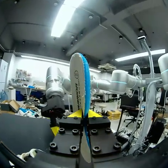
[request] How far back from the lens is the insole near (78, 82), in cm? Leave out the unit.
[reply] 10.5
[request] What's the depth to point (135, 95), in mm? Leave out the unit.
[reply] 1193
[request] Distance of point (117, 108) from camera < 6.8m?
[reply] Yes.
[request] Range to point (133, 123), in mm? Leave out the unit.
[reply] 1893
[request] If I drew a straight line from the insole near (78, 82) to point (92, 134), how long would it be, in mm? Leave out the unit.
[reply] 69
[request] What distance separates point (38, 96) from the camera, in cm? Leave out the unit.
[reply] 356.2
